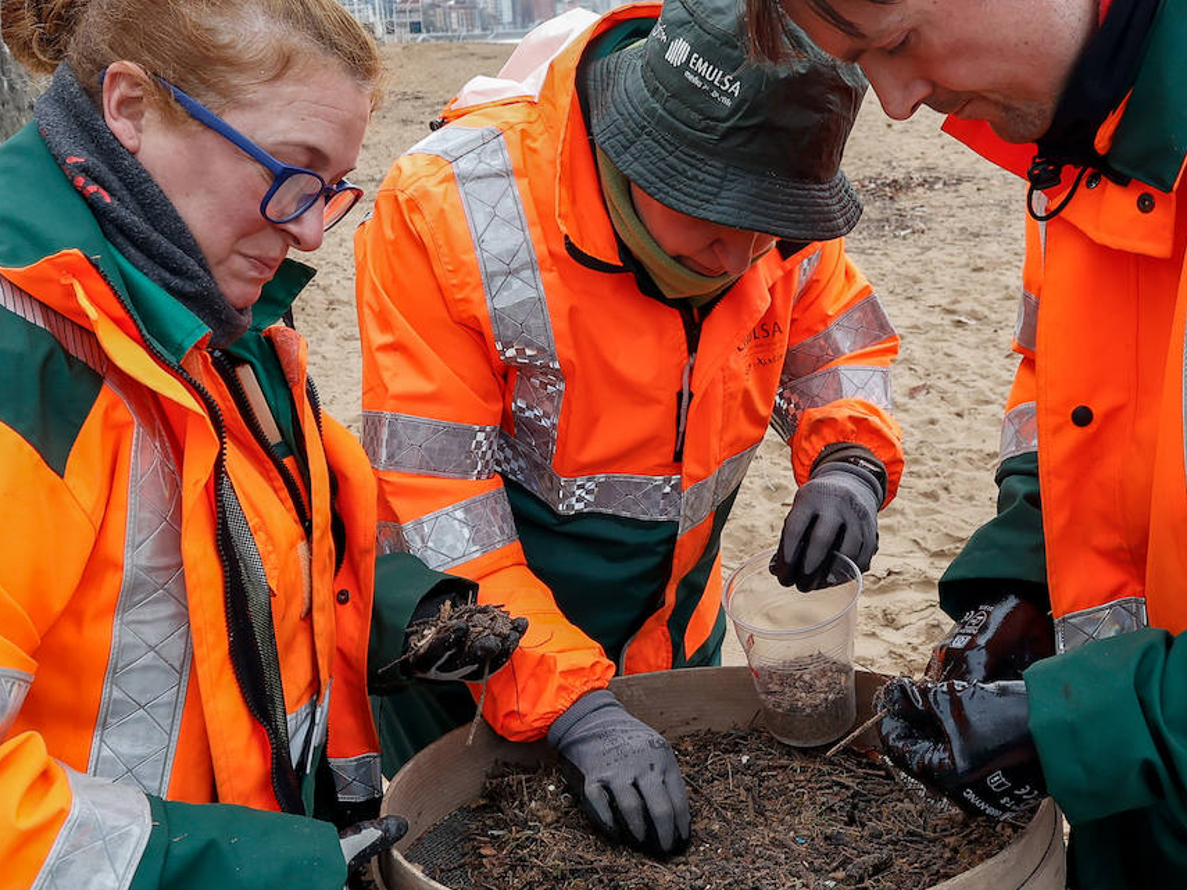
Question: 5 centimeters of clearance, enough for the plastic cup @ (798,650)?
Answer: no

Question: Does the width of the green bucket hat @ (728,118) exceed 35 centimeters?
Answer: no

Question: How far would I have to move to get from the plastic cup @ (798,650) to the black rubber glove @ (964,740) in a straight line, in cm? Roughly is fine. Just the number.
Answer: 26

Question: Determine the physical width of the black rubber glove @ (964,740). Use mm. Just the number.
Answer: 88

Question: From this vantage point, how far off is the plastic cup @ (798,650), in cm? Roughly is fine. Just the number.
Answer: 150

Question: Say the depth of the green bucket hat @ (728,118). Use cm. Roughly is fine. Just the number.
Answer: 159

